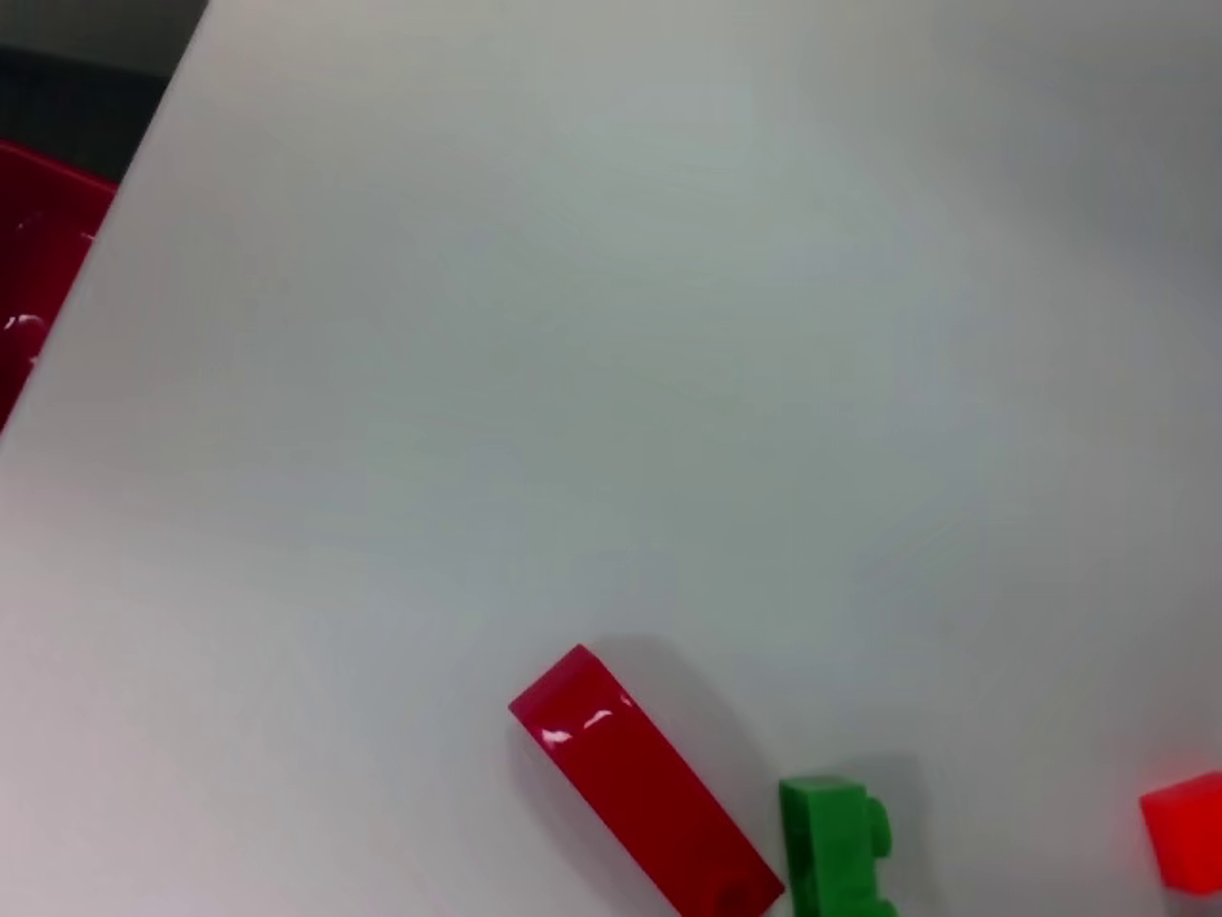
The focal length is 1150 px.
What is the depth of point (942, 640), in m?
0.194
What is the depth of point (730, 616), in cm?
19.0
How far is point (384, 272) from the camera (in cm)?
19.1
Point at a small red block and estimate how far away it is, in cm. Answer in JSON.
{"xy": [1184, 831], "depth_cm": 18.8}
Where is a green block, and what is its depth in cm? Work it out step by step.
Pixel: (835, 845)
Edge pixels: (785, 851), (890, 843)
Apparent size = sqrt((890 - 785)^2 + (851 - 843)^2) = 105 px
Real size: about 1.6 cm
Depth = focal length * real size / apparent size = 1150 * 1.6 / 105 = 17.5 cm
